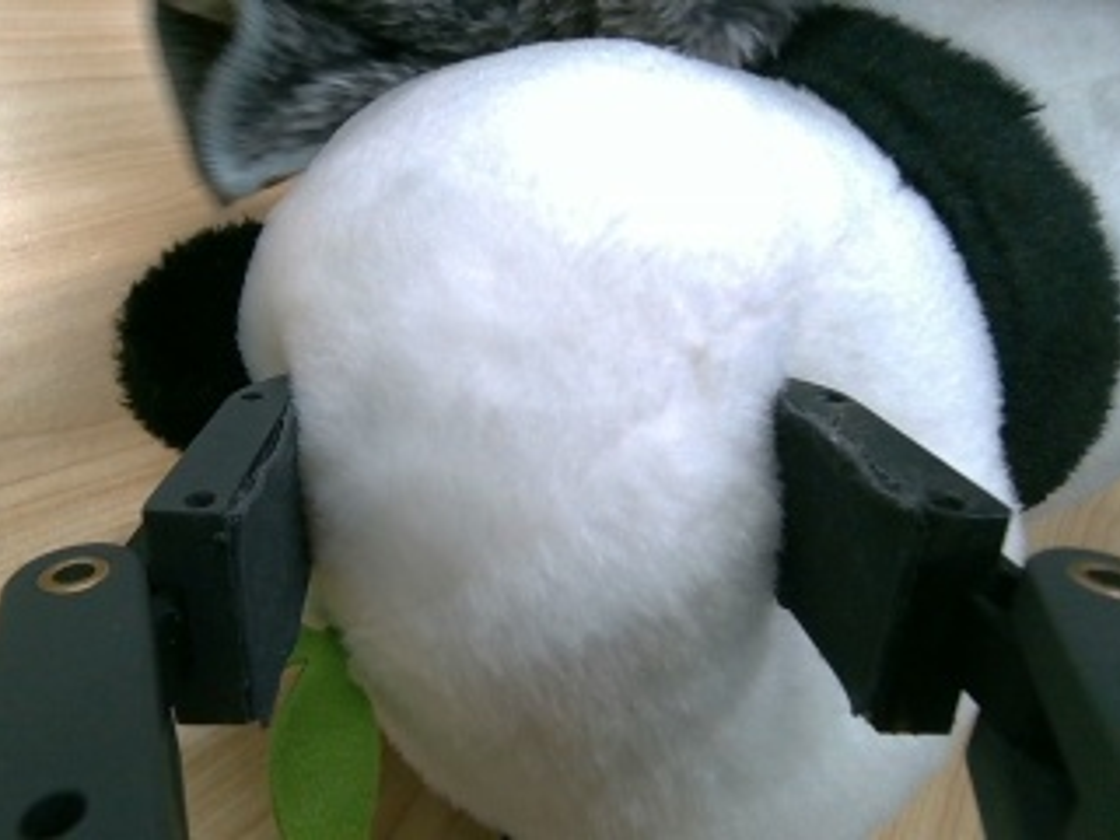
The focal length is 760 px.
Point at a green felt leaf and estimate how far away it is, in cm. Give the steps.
Position in the image: (323, 736)
Opposite edges: (271, 733), (376, 733)
Span in the image = 376 - 271 = 105 px
True span ~ 1.4 cm
Depth = focal length * true span / span in the image = 760 * 1.4 / 105 = 10.1 cm
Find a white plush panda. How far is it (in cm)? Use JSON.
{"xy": [610, 232], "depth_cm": 9.2}
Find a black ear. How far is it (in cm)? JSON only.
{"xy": [180, 365], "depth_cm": 17.4}
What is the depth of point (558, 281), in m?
0.09
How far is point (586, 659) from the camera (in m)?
0.09
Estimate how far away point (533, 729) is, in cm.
8.8
